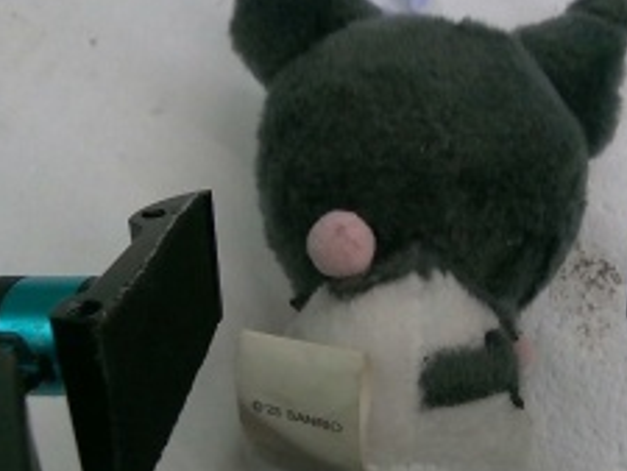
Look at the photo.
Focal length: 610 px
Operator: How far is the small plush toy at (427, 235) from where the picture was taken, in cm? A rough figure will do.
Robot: Somewhere near 9 cm.
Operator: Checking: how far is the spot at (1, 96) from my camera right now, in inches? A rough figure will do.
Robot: That's 7 in.
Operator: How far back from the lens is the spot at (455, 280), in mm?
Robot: Roughly 89 mm.
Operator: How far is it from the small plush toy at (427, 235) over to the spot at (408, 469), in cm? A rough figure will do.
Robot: Approximately 3 cm.
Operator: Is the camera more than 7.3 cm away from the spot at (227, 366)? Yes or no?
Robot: yes
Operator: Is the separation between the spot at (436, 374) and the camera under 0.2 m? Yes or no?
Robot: yes
